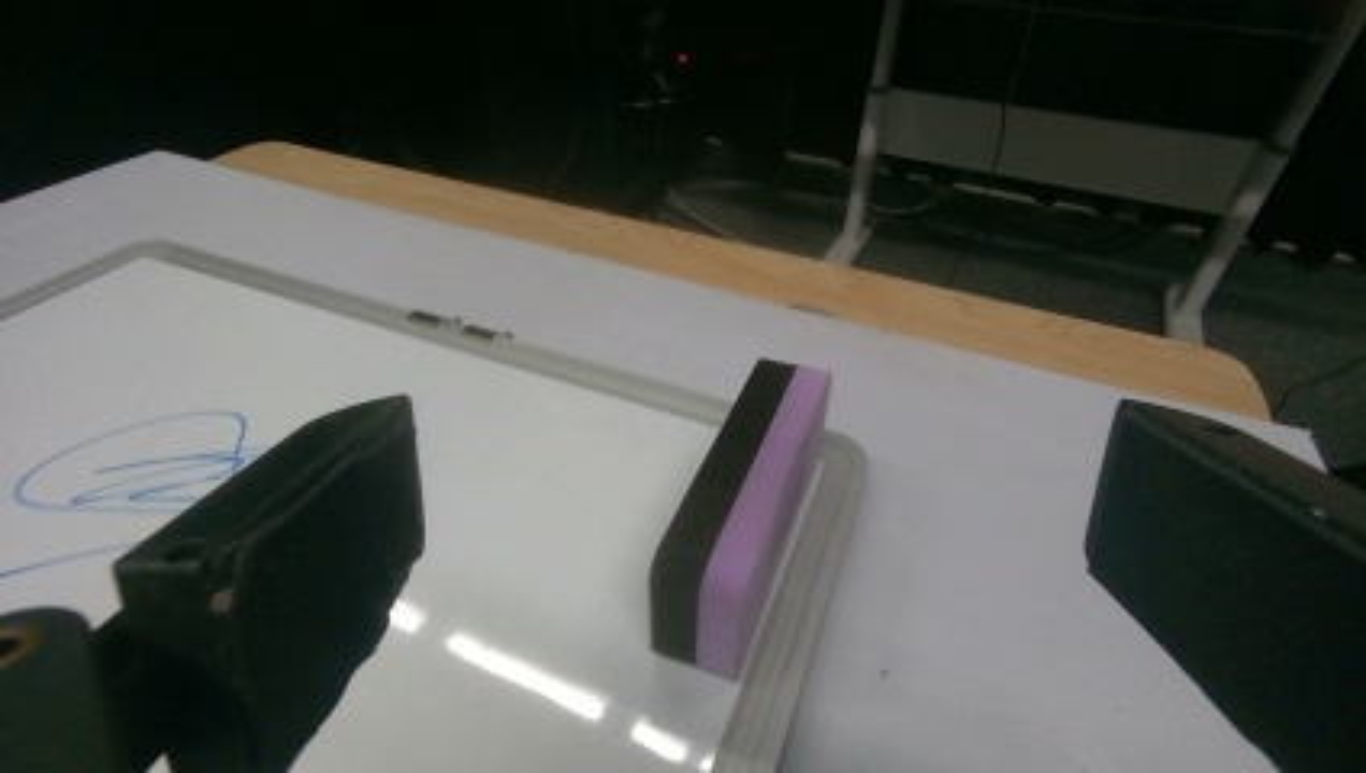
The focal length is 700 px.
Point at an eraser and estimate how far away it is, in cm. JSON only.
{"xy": [742, 513], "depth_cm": 20.7}
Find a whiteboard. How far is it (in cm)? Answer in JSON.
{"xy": [533, 468], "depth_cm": 28.9}
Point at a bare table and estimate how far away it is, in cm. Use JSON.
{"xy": [1003, 533], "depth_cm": 28.0}
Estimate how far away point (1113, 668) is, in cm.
23.5
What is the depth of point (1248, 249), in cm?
184.3
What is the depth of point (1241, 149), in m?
1.372
